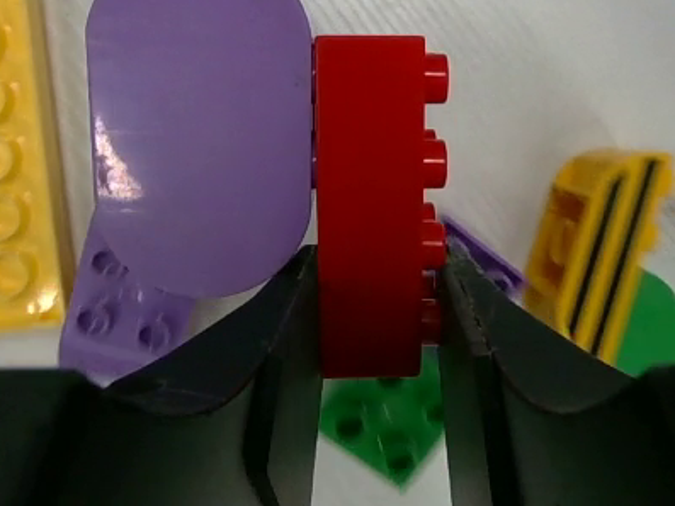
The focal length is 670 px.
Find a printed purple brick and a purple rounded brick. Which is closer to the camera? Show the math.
Printed purple brick: at (123, 323), depth ≈ 17.4 cm
Purple rounded brick: at (199, 29), depth ≈ 11.1 cm
Comparison: 11.1 < 17.4
Closer: purple rounded brick
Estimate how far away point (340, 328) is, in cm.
12.2
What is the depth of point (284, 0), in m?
0.112
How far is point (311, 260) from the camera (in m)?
0.132
